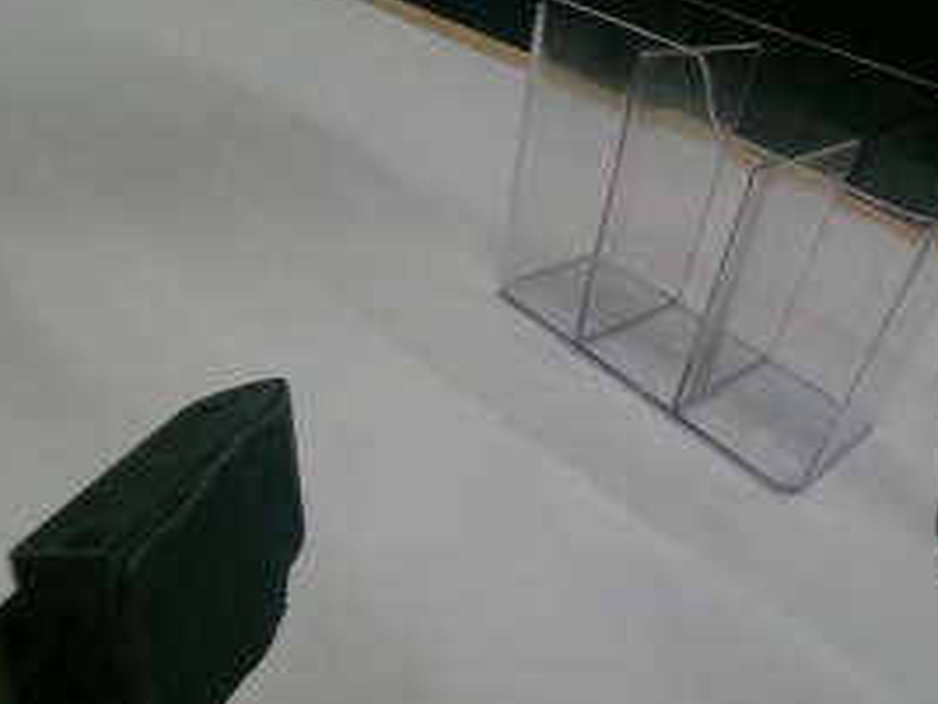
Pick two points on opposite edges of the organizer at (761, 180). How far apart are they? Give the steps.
Real size ≈ 11.9 cm
Edge pixels: (666, 410), (797, 37)
Apparent size = √((797 − 666)² + (410 − 37)²) = 395 px
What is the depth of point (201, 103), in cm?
36.8
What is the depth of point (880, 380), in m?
0.212
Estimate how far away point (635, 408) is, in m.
0.236
